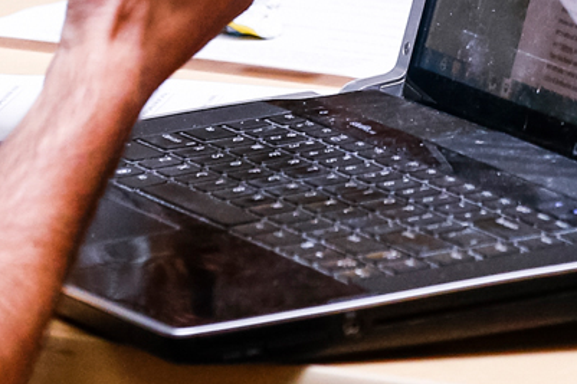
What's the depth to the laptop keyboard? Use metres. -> 0.848 metres
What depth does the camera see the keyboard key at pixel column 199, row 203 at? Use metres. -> 0.846 metres
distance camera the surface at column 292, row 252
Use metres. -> 0.790 metres
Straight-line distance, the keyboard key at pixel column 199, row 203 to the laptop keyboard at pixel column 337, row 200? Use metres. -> 0.068 metres
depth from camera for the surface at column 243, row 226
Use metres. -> 0.818 metres
